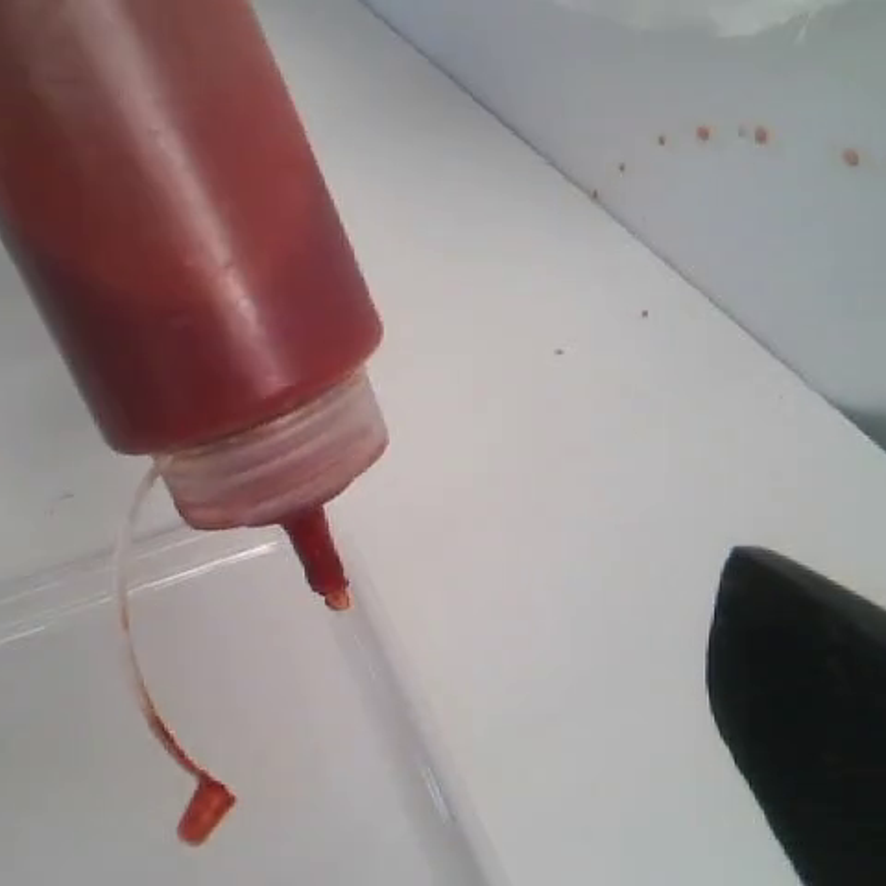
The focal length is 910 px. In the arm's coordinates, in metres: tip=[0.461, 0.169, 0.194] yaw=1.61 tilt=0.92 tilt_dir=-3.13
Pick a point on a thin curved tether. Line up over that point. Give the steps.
Thin curved tether: at (126, 630)
Going straight down, the gripper lands at: (288, 849)
Error right in the picture ≈ -0.061 m
Error up in the picture ≈ 0.071 m
Picture right, in the arm's axes = (cos(yaw), sin(yaw)) = (cos(1.61), sin(1.61)) = (-0.039, 0.999)
Picture up, in the arm's axes = (-sin(yaw), cos(yaw)) = (-0.999, -0.039)
Move = error right · picture right + error up · picture up = -0.061 · (-0.039, 0.999) + 0.071 · (-0.999, -0.039) = (-0.069, -0.064) m
New position = tip + move = (0.461, 0.169) + (-0.069, -0.064) = (0.392, 0.105) m
Distance to move = √((-0.069)² + (-0.064)²) = 0.094 m
Lined up to begin with (within 0.02 m)? 0.094 ≥ 0.02, so no
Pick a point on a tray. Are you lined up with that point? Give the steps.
Tray: at (290, 757)
Going straight down, the gripper lands at: (288, 849)
Error right in the picture ≈ 0.000 m
Error up in the picture ≈ 0.028 m
Picture right, in the arm's axes = (cos(yaw), sin(yaw)) = (cos(1.61), sin(1.61)) = (-0.039, 0.999)
Picture up, in the arm's axes = (-sin(yaw), cos(yaw)) = (-0.999, -0.039)
Move = error right · picture right + error up · picture up = 0.000 · (-0.039, 0.999) + 0.028 · (-0.999, -0.039) = (-0.028, -0.001) m
New position = tip + move = (0.461, 0.169) + (-0.028, -0.001) = (0.433, 0.168) m
Distance to move = √((-0.028)² + (-0.001)²) = 0.028 m
Lined up (within 0.02 m)? 0.028 ≥ 0.02, so no
